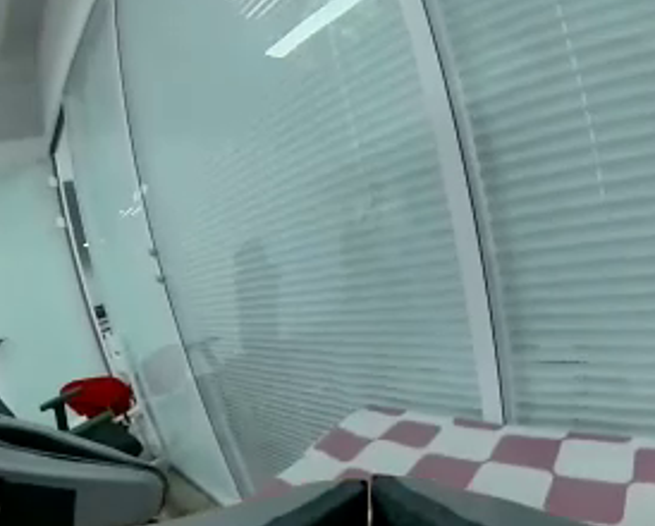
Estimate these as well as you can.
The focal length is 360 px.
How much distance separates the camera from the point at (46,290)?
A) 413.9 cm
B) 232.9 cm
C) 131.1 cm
B
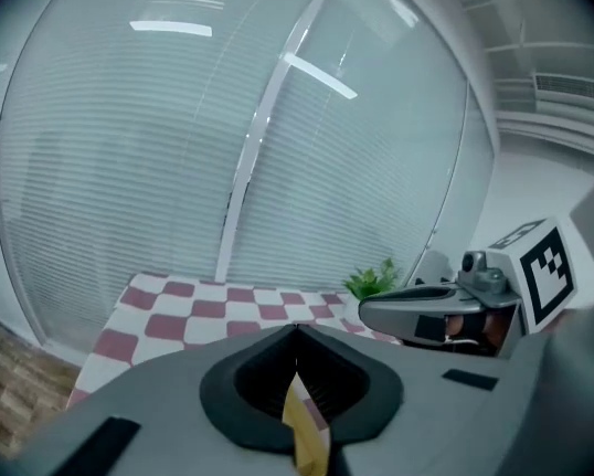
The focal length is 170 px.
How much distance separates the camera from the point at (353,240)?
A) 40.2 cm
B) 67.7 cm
B
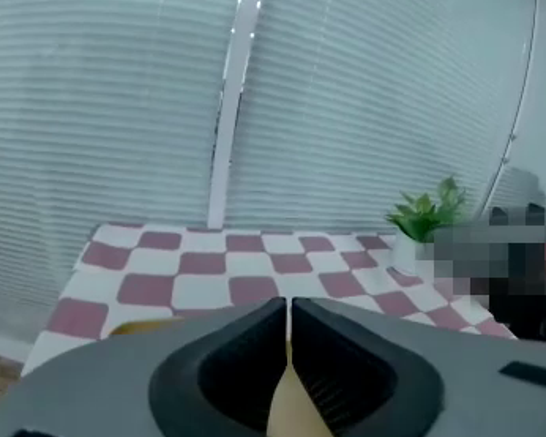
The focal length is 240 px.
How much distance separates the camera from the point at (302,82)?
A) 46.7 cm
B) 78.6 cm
A
